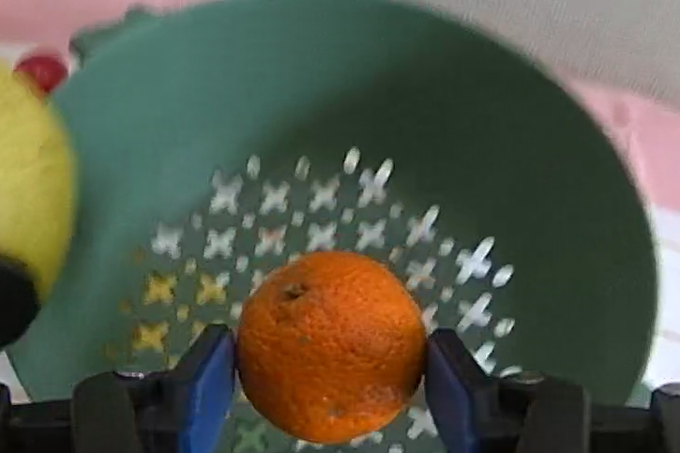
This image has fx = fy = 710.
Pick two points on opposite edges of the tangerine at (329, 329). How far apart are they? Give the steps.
True size ~ 4.0 cm
Edge pixels: (329, 250), (329, 445)
Apparent size = 445 - 250 = 195 px
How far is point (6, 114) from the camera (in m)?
0.114
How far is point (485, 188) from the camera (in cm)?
25.6
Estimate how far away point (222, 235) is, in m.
0.281
